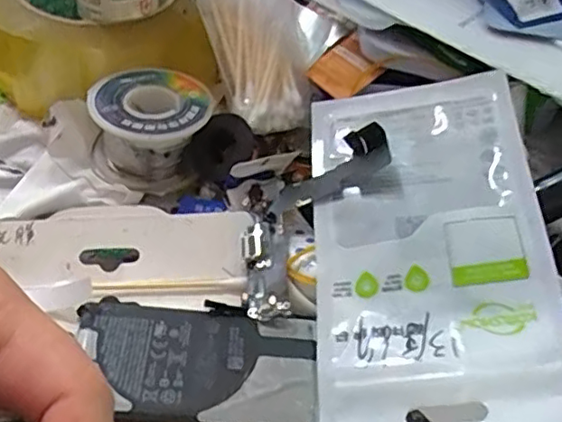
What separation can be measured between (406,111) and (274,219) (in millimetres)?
71

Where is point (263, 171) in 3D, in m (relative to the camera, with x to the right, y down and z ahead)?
(-0.007, -0.016, 0.256)

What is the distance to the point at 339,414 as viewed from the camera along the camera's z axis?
193 millimetres

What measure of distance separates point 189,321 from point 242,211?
54 millimetres

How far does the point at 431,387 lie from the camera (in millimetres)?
189

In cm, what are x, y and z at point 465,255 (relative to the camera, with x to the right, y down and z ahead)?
(6.3, 1.5, 20.9)

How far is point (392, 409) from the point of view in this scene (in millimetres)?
190

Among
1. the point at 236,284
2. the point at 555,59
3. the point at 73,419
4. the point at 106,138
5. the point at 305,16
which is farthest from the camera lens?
the point at 305,16

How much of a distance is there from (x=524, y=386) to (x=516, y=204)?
6.5cm

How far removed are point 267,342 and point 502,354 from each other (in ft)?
0.255

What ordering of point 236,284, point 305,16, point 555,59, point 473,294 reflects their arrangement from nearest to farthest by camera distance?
point 473,294
point 236,284
point 555,59
point 305,16

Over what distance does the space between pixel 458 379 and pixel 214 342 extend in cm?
8.2

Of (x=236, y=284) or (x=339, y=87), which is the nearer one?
(x=236, y=284)

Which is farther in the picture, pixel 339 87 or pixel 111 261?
pixel 339 87

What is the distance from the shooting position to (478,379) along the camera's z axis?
18.5cm

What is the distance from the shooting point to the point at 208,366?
205 millimetres

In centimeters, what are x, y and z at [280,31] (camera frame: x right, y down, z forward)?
(0.0, -8.6, 29.7)

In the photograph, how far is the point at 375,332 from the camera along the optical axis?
20.6cm

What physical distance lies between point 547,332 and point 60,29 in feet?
0.800

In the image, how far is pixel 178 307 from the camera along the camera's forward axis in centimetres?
22.3

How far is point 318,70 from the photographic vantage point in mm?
302

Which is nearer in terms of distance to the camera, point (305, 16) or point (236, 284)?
point (236, 284)

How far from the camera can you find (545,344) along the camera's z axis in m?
0.186
